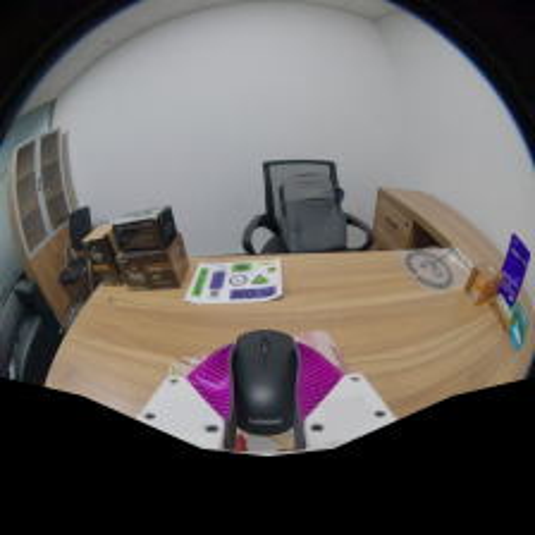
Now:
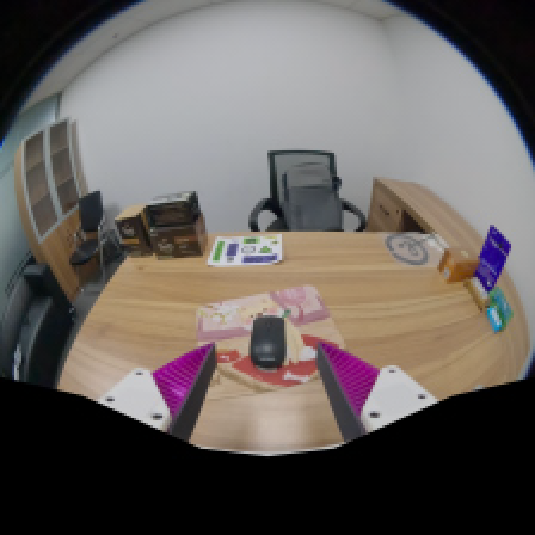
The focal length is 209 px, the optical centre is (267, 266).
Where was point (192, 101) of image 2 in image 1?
[181, 110]
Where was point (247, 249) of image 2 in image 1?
[236, 280]
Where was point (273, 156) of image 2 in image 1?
[268, 167]
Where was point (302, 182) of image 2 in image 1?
[300, 195]
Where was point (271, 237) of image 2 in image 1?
[266, 263]
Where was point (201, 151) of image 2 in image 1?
[192, 164]
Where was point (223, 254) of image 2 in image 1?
[205, 286]
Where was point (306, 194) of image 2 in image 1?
[306, 208]
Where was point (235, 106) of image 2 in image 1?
[226, 114]
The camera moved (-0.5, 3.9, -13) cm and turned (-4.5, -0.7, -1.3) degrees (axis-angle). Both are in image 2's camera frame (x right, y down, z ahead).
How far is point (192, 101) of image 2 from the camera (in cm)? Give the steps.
Same point in image 1: (181, 110)
Lens distortion: too large to triangulate
Depth by eye ≈ 117.8 cm
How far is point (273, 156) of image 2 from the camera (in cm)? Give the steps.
Same point in image 1: (268, 167)
Lens distortion: too large to triangulate
Depth by eye ≈ 116.9 cm
